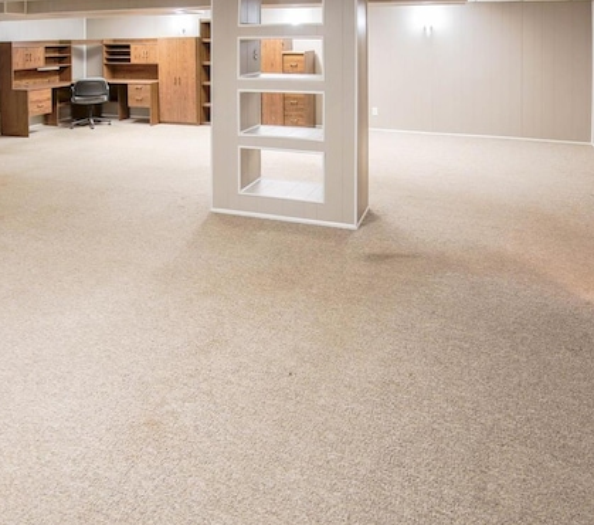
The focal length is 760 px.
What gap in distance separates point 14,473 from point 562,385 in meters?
2.13

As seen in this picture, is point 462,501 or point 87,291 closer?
point 462,501

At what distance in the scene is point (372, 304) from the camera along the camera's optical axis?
4.09 meters

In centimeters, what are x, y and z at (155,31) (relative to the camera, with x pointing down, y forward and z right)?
(-386, 1293, -239)

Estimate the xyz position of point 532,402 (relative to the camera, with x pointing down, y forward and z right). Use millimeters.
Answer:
(540, 2956, 905)

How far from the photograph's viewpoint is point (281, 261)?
4879mm

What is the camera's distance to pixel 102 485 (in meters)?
2.30

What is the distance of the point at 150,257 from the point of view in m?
4.90

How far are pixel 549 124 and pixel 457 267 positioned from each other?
693cm

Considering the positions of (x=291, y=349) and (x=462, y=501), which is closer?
(x=462, y=501)

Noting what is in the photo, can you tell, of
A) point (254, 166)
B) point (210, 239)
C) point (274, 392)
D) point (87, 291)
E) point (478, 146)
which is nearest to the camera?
point (274, 392)

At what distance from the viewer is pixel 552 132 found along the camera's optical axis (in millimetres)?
10975

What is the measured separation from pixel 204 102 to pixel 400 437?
10.6 metres

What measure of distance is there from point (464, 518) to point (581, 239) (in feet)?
12.7

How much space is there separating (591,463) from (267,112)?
405 inches

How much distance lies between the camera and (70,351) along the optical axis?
11.0ft

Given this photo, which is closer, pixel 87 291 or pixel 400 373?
pixel 400 373

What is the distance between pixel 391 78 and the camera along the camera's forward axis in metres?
11.9

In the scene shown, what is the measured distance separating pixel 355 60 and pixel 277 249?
1.49 meters

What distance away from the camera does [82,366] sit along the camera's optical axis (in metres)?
3.19

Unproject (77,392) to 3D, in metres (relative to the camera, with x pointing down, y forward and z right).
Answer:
(0.51, 2.95, -0.87)

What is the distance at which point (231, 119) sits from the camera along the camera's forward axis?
6.02m

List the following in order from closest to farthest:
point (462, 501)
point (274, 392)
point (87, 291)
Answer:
point (462, 501) → point (274, 392) → point (87, 291)
